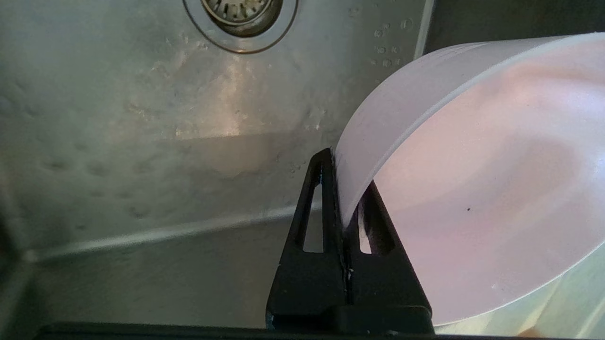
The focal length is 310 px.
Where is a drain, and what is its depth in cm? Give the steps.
Pixel: (244, 25)
Edge pixels: (197, 26), (289, 26)
Size in the image = 289 - 197 = 92 px
Real size: about 9.6 cm
Distance = focal length * real size / size in the image = 310 * 9.6 / 92 = 32.3 cm
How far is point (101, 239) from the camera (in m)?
0.339
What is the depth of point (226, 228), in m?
0.383
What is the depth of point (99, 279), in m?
0.307
